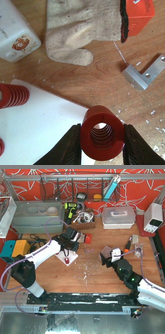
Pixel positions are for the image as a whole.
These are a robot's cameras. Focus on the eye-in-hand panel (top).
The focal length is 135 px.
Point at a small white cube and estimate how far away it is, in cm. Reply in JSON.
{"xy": [10, 34], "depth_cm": 16.2}
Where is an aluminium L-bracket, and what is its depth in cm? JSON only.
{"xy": [144, 73], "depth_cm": 21.9}
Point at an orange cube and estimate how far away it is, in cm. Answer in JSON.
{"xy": [137, 14], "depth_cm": 17.3}
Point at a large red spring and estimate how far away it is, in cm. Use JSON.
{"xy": [102, 132], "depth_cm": 11.2}
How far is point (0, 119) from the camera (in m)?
0.193
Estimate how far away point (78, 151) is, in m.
0.080
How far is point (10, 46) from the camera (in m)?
0.172
